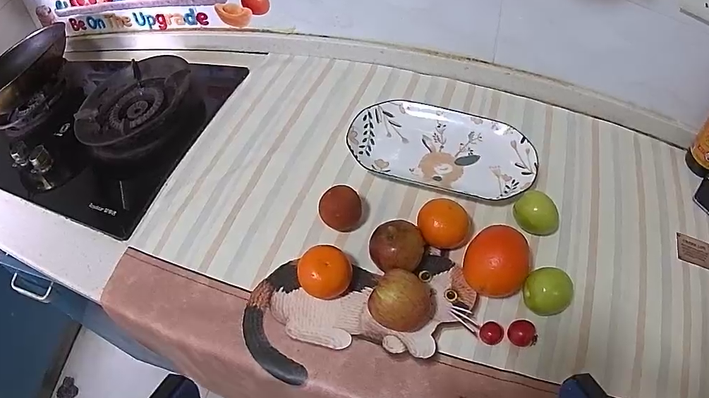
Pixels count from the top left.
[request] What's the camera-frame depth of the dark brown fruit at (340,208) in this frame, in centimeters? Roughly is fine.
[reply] 53 cm
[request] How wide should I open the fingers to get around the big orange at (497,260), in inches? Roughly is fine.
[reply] 3 in
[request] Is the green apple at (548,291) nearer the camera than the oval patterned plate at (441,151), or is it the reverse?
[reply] the green apple
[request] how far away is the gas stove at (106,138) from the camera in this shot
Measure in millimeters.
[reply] 645 mm
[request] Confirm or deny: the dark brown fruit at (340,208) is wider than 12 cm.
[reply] no
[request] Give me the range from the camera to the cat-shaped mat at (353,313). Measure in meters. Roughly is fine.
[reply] 0.51 m
